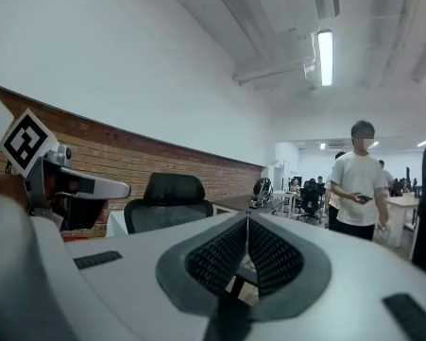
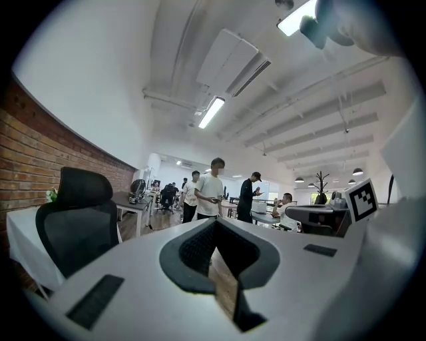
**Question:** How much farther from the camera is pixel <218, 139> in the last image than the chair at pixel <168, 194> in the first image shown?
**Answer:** 3.16 metres

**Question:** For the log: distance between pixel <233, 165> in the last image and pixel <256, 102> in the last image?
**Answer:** 2.54 metres

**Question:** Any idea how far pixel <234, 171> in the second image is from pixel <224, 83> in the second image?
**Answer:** 3.32 metres

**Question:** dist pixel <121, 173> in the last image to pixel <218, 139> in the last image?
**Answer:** 3.38 metres

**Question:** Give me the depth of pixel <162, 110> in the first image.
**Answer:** 1.26 metres

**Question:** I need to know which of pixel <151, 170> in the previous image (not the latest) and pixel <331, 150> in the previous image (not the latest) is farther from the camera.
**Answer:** pixel <331, 150> in the previous image (not the latest)

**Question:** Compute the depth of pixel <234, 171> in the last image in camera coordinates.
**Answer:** 4.16 metres

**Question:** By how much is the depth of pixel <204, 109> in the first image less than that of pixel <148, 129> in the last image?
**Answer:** 0.89 metres

